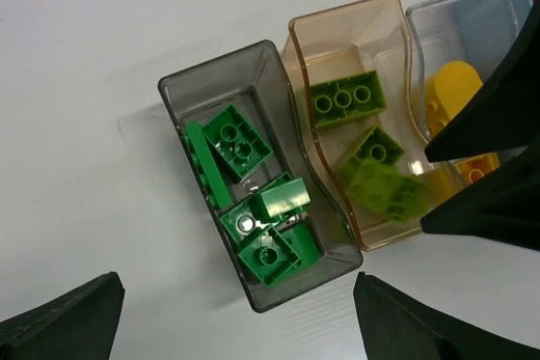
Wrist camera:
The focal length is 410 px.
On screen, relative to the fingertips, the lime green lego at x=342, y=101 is higher.
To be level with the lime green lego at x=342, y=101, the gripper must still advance 20 cm.
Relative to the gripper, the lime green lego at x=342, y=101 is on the right.
